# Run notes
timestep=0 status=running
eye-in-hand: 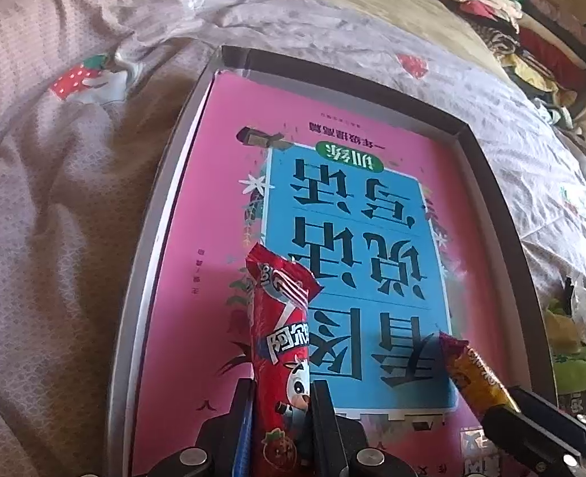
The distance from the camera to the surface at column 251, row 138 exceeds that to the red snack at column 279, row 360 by 4.3 inches.
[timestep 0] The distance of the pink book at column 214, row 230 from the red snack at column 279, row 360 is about 3.4 inches.
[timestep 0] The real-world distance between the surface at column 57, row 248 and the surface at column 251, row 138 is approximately 5.4 inches.
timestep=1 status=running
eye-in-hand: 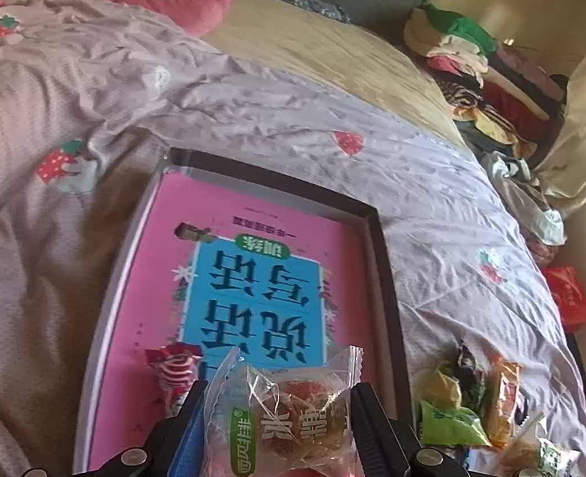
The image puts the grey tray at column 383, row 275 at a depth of 12.7 inches.
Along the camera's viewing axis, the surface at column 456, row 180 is 24.8 inches out.
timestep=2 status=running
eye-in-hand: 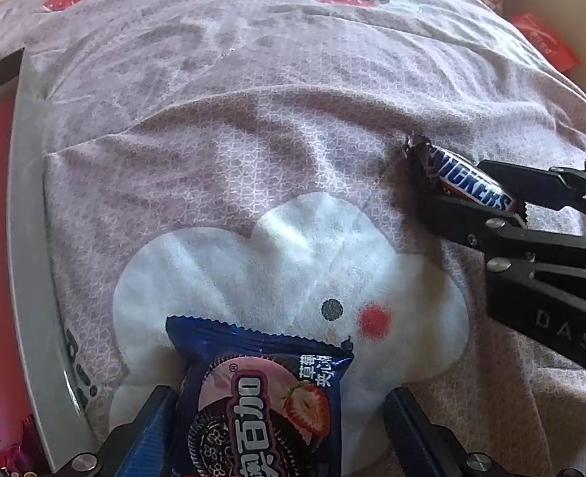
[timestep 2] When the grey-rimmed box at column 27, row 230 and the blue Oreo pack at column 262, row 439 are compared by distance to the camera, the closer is the blue Oreo pack.
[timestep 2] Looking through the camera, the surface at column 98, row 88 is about 6.8 inches away.
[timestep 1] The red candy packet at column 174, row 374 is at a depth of 7.6 inches.
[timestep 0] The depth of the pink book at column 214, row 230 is 7.0 inches.
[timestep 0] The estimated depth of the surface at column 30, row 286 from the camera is 5.2 inches.
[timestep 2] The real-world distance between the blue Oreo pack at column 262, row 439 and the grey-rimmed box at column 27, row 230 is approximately 4.8 inches.
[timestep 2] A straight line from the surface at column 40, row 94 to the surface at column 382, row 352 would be 9.5 inches long.
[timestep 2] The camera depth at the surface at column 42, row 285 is 4.4 inches.
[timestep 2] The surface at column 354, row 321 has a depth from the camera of 4.9 inches.
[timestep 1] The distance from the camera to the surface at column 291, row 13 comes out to 48.6 inches.
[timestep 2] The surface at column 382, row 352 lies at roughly 4.7 inches from the camera.
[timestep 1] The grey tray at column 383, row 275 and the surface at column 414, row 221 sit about 6.2 inches from each other.
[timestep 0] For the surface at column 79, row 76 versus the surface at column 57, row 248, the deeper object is the surface at column 79, row 76.
